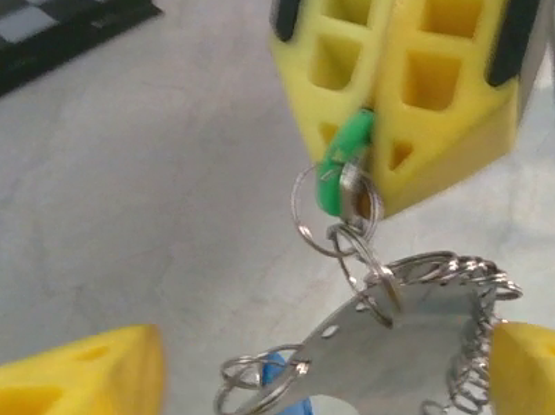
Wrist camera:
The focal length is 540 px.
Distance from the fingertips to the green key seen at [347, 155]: 3.6 cm.
